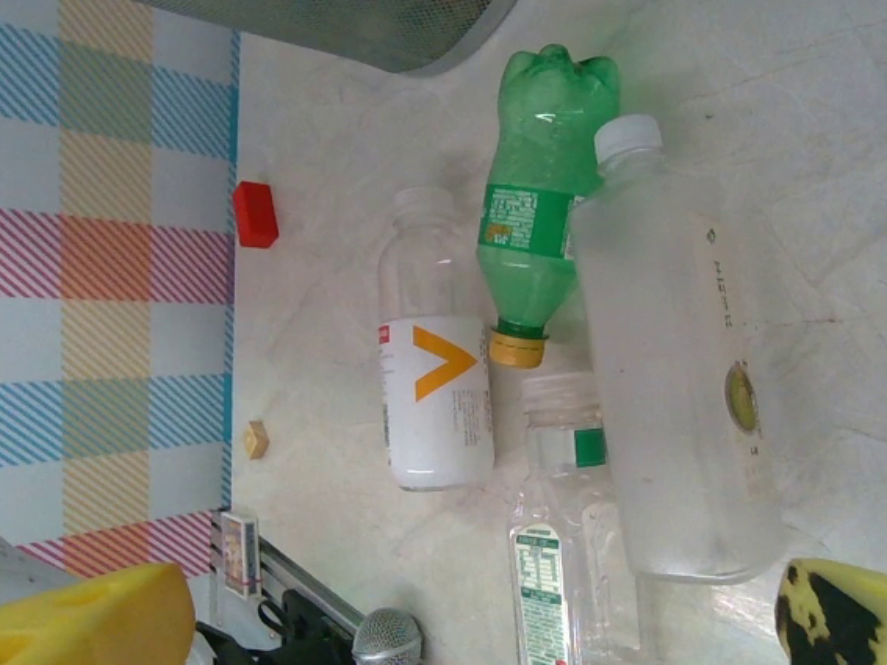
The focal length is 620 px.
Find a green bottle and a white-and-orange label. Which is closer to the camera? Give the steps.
Green bottle: pixel (537, 188), depth: about 29.8 cm
White-and-orange label: pixel (434, 393), depth: about 35.5 cm
Depths: 29.8 < 35.5
Closer: green bottle
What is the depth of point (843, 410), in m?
0.25
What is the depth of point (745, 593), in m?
0.28
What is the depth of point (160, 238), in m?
0.70
